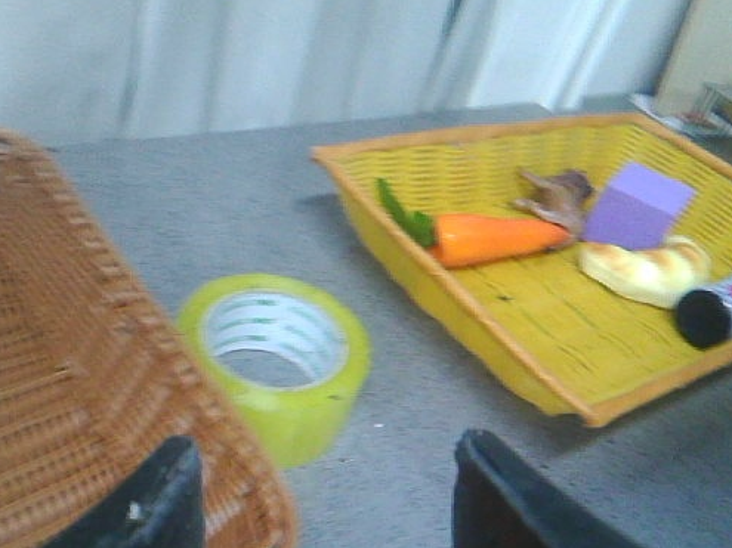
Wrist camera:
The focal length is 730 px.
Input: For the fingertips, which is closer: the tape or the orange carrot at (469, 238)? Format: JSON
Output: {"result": "tape"}
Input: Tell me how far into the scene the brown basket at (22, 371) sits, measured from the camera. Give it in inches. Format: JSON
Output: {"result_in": 15.2}
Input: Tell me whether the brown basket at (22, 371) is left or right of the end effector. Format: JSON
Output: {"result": "left"}
